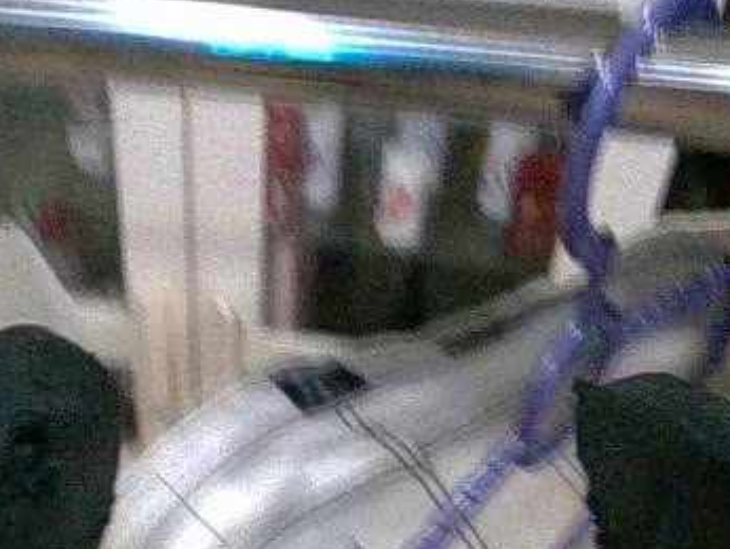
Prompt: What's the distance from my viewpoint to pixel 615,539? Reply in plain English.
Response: The depth of pixel 615,539 is 9.7 cm.

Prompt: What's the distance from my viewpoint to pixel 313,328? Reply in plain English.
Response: The depth of pixel 313,328 is 81.8 cm.

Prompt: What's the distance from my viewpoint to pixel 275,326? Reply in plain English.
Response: The depth of pixel 275,326 is 79.9 cm.

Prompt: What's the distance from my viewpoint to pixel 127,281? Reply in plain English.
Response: The depth of pixel 127,281 is 74.6 cm.

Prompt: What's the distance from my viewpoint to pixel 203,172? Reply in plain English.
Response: The depth of pixel 203,172 is 69.0 cm.

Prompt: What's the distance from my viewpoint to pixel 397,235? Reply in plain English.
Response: The depth of pixel 397,235 is 77.7 cm.

